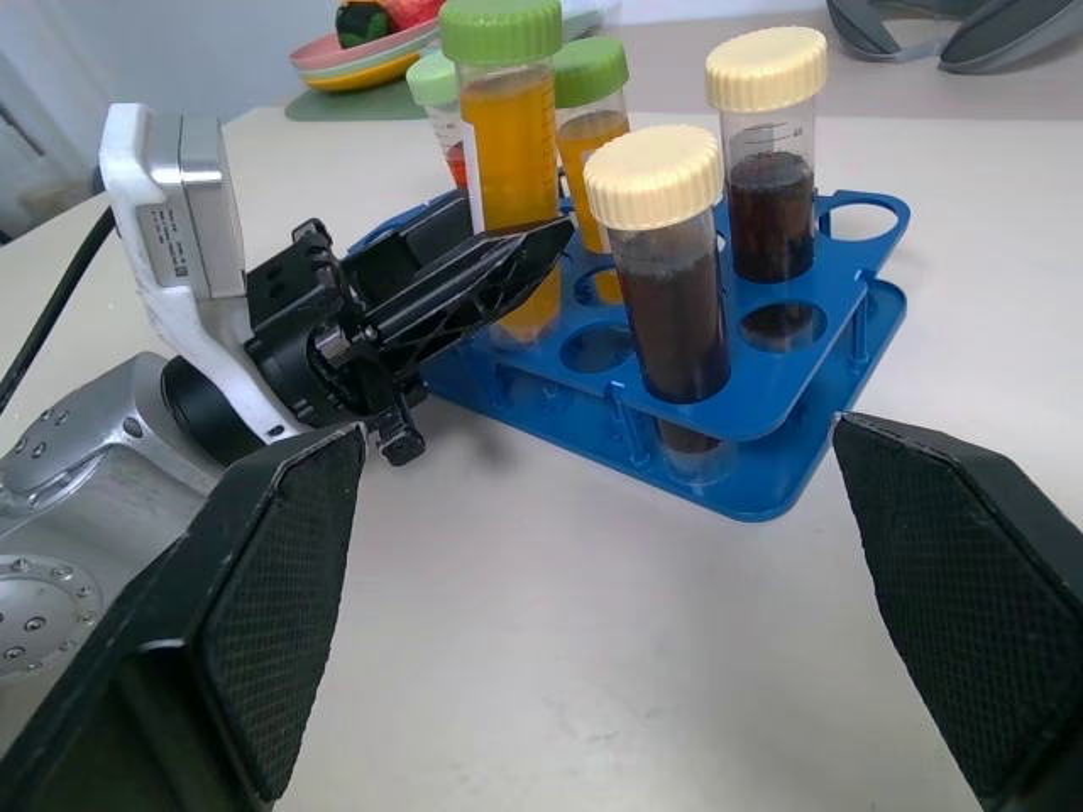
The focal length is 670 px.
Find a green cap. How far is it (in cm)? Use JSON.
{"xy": [486, 32], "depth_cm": 18.2}
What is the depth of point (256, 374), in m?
0.197
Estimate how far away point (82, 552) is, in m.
0.202
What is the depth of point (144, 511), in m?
0.207
